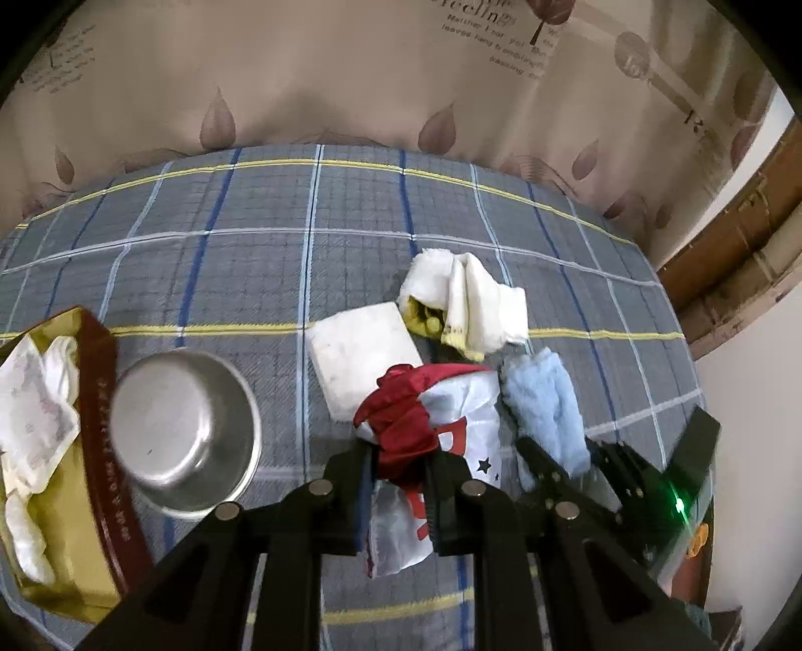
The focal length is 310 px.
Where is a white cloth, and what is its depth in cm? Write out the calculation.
Location: (355, 346)
Edges: (318, 378), (411, 339)
Size in pixels = sqrt((411 - 318)^2 + (378 - 339)^2) = 101 px
Real size ≈ 7.1 cm
Depth = focal length * real size / size in pixels = 310 * 7.1 / 101 = 21.8 cm
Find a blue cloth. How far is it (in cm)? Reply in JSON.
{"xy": [536, 385], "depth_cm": 22.3}
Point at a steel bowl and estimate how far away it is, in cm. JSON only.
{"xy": [185, 428], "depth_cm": 14.4}
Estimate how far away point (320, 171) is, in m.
0.31
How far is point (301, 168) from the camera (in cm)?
30.4
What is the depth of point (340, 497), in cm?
7.4
